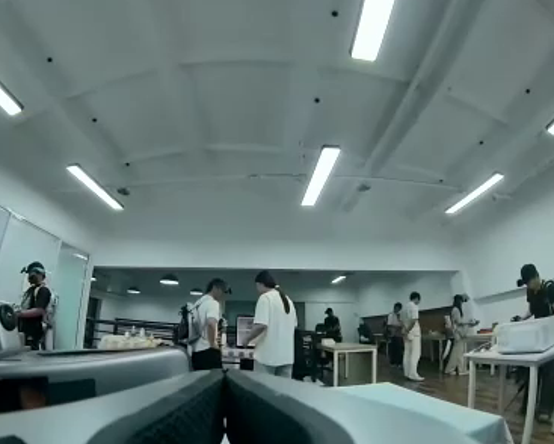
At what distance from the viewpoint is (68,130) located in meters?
2.364

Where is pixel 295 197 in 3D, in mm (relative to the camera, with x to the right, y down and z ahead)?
(359, -492, 4587)

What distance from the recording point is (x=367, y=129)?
3079 mm

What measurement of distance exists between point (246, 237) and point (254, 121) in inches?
82.26

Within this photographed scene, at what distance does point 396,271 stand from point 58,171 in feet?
21.639

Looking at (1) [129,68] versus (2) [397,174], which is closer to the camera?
(1) [129,68]

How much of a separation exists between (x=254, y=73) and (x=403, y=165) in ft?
8.643

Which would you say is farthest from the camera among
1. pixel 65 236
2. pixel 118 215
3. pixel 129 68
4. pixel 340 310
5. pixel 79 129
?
pixel 340 310

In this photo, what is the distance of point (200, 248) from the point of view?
405.5 cm

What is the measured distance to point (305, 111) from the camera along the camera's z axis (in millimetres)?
2850

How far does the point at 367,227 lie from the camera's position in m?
4.658

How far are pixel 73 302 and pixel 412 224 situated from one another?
23.312 ft

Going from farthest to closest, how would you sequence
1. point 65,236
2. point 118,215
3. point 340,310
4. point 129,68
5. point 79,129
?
point 340,310 > point 118,215 > point 65,236 > point 79,129 > point 129,68

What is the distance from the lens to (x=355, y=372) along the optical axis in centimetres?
418.8

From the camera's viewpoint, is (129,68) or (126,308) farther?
(126,308)

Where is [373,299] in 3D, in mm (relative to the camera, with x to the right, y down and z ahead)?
(2791, 2094, 6157)

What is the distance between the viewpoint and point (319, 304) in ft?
19.848

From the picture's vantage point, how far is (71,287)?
9.903ft

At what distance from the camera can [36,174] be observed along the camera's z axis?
8.203 ft

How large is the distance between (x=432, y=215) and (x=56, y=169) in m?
7.654

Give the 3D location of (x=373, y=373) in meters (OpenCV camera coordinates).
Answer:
(1.654, 2.318, 3.125)

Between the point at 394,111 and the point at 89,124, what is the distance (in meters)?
4.029

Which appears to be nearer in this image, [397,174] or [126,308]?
[397,174]
